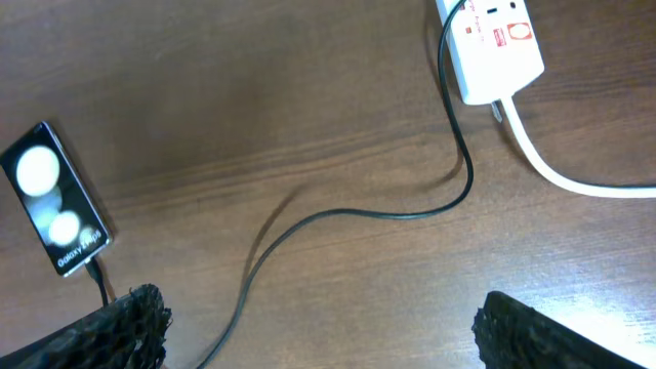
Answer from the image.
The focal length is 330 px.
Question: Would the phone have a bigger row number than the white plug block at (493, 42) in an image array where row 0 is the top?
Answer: yes

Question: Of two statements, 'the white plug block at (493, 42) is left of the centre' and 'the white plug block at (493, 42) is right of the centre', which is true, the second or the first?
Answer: the second

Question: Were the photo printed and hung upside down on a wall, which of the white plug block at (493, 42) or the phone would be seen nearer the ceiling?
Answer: the phone

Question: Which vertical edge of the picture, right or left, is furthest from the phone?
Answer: right

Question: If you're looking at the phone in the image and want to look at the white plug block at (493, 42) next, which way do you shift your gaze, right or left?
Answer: right

